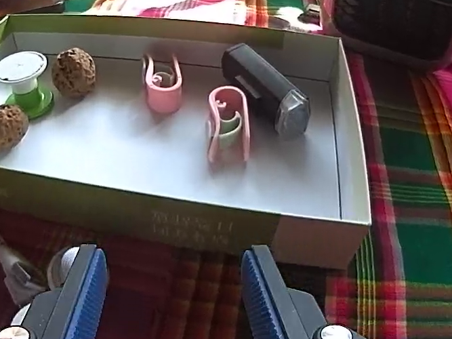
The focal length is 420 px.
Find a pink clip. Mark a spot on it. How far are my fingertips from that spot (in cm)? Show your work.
Where the fingertips would meet: at (173, 267), depth ≈ 12.9 cm
Pink clip: at (227, 117), depth ≈ 23.5 cm
Forward = object depth - fingertip depth = 23.5 - 12.9 = 10.6 cm
Right of the fingertips ≈ 3.1 cm
Down from the fingertips ≈ -5.6 cm
Distance = sqrt(forward^2 + right^2 + down^2) = sqrt(10.6^2 + 3.1^2 + (-5.6)^2) = 12.4 cm
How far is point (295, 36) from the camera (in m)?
0.253
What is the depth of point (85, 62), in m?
0.252
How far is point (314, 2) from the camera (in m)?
0.376
